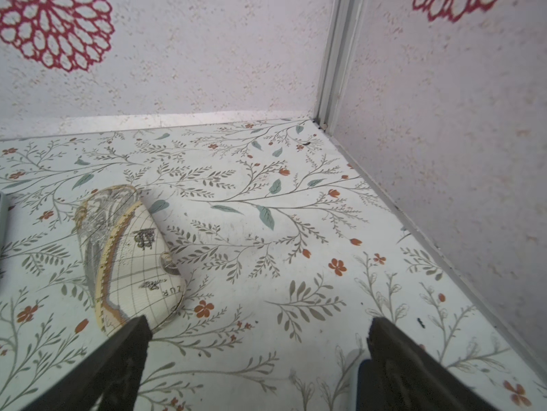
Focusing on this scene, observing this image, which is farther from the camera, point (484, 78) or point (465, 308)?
point (484, 78)

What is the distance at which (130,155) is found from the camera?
33.7 centimetres

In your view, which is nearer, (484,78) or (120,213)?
(120,213)

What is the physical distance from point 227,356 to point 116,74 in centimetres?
45.8

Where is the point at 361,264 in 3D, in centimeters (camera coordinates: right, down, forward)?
(8.7, 5.4, 23.4)

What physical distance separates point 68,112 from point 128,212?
1.136ft

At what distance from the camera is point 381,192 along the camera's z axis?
376 millimetres

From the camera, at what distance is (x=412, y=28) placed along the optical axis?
0.30m

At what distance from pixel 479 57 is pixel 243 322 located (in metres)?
0.33

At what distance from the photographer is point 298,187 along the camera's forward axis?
12.31 inches

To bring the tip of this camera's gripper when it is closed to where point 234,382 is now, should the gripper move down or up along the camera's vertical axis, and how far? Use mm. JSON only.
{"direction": "down", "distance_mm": 64}

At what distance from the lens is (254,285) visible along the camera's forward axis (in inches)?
8.19

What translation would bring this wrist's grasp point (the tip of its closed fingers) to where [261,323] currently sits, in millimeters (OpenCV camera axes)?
(-5, 40, 90)

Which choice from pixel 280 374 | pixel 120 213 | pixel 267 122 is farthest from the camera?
pixel 267 122

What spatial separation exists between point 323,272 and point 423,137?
8.75 inches

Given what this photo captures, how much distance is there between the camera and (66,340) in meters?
0.17

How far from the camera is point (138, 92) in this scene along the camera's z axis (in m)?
0.41

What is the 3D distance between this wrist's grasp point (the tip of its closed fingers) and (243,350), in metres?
0.09

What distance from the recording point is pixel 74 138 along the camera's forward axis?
36.2 centimetres

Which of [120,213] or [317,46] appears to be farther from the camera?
[317,46]

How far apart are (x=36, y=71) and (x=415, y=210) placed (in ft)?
2.05

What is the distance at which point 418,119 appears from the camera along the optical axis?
1.024 feet

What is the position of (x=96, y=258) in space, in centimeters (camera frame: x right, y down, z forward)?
(-14.3, 4.0, 17.8)

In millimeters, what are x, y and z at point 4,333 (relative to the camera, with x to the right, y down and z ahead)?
(-204, 90, 163)

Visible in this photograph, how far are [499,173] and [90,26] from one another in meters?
0.57

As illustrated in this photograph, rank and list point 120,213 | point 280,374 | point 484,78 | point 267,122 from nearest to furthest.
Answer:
point 280,374 < point 120,213 < point 484,78 < point 267,122

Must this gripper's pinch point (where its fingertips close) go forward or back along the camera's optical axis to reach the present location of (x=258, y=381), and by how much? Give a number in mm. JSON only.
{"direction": "forward", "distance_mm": 64}
